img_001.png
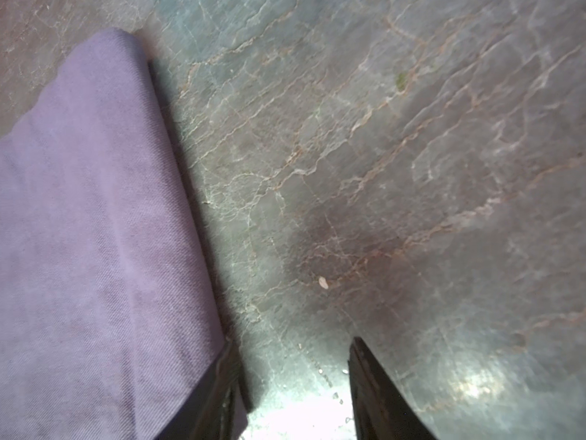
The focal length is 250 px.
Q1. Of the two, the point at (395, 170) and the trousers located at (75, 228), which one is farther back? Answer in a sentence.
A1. Of the point at (395, 170) and the trousers located at (75, 228), the one with the larger depth is the trousers located at (75, 228).

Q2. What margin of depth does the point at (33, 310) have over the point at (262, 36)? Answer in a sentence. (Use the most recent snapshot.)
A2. The distance from the camera to the point at (33, 310) exceeds that to the point at (262, 36) by 4.0cm.

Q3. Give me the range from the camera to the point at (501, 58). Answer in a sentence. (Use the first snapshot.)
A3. From where the picture was taken, the point at (501, 58) is about 10.5cm away.

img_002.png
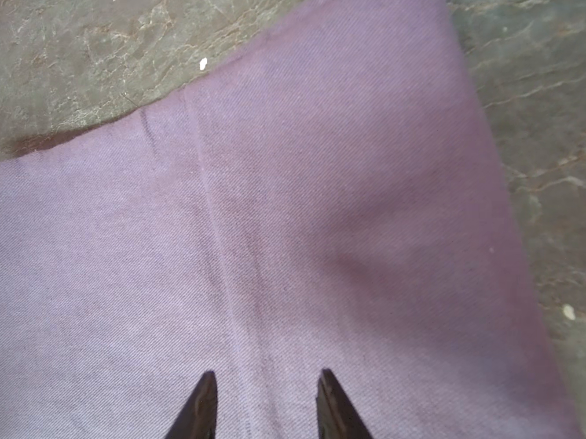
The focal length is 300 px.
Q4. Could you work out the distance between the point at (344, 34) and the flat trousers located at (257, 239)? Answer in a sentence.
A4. The point at (344, 34) and the flat trousers located at (257, 239) sit about 10.7cm from each other.

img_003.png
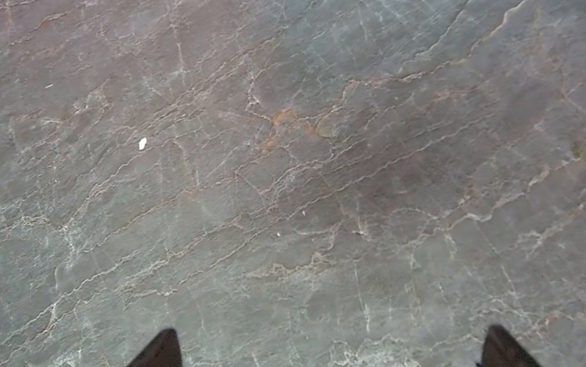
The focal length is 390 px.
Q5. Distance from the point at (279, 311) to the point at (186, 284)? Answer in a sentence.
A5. Measured point to point, the point at (186, 284) and the point at (279, 311) are 5.8cm apart.

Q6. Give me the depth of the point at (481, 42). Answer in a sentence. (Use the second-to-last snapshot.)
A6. Along the camera's viewing axis, the point at (481, 42) is 15.8cm out.

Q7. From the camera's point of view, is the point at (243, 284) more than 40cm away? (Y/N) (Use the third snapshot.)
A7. N

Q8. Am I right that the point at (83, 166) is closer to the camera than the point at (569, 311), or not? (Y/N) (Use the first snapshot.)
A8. N

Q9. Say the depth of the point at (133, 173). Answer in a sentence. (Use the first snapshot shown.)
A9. The point at (133, 173) is at a depth of 15.5cm.

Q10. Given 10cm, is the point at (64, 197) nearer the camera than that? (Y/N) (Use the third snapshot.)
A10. N

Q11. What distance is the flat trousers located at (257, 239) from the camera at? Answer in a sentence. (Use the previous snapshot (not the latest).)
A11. Relative to the camera, the flat trousers located at (257, 239) sits at a depth of 14.7cm.

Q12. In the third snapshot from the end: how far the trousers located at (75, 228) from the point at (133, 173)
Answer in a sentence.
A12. The estimated distance from the point at (133, 173) to the trousers located at (75, 228) is 6.2cm.

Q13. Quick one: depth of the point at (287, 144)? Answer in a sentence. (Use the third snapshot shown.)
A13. The point at (287, 144) has a depth from the camera of 23.8cm.

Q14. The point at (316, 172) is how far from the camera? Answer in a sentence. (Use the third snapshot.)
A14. The estimated depth of the point at (316, 172) from the camera is 22.9cm.

